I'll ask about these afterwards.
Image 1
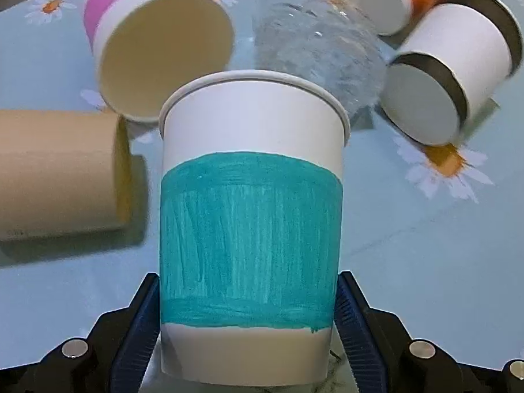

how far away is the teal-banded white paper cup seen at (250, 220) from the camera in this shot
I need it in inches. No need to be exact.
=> 4
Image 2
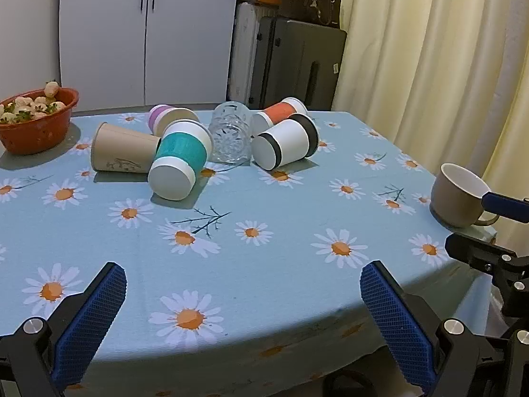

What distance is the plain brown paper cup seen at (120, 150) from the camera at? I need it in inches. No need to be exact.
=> 14
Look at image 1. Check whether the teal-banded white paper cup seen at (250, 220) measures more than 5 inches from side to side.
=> No.
